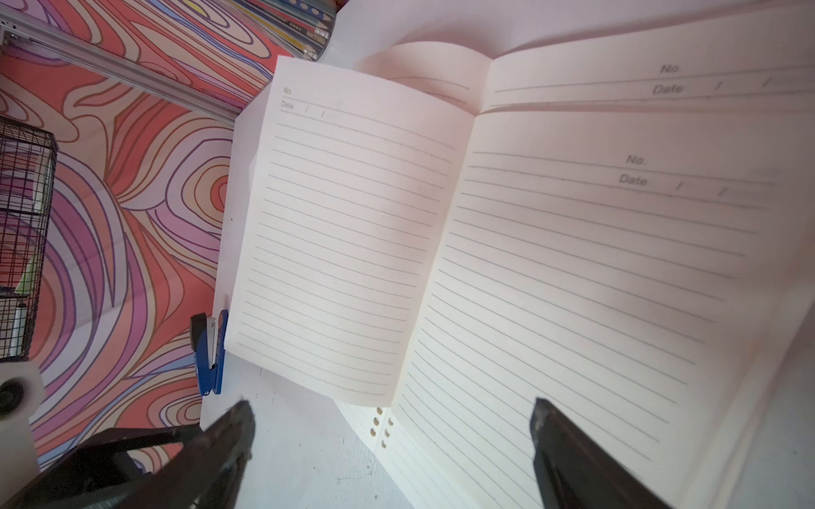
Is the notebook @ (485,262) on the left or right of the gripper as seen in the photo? right
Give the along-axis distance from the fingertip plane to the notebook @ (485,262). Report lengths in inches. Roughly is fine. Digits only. 4
